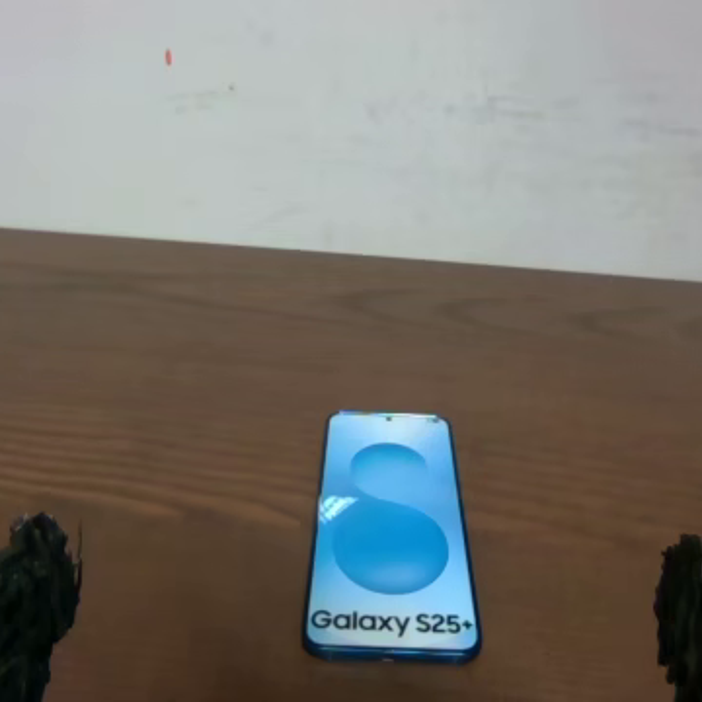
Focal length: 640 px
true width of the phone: 3in
